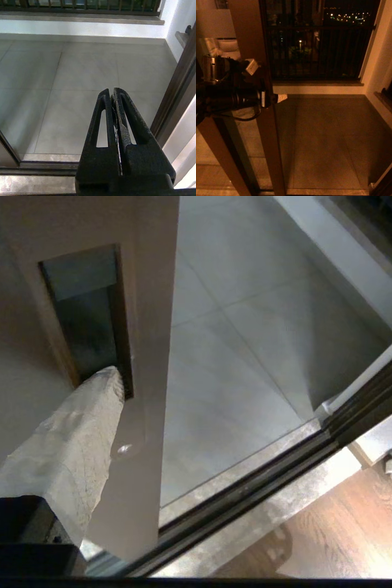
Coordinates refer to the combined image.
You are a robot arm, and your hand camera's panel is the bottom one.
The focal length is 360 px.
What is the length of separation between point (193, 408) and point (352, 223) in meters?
1.018

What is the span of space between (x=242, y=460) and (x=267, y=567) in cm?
35.2

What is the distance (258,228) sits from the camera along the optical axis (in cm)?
170.9

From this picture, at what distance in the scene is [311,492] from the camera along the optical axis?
1199 millimetres

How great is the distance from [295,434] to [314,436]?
70 millimetres

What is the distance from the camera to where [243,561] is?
1090 mm

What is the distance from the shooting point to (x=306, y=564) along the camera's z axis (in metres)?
1.104

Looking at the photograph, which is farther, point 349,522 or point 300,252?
point 300,252

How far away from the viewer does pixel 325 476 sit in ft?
4.033

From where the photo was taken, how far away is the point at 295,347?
1474mm

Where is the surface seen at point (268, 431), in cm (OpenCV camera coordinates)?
(26.7, 14.7, 131.3)

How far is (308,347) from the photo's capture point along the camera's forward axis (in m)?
1.483

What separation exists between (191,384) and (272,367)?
33.8 cm

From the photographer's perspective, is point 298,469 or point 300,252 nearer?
point 298,469

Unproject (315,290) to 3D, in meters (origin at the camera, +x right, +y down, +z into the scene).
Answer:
(0.546, -0.465, 1.607)

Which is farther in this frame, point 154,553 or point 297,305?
point 297,305

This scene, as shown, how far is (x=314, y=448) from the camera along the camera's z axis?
1286 millimetres
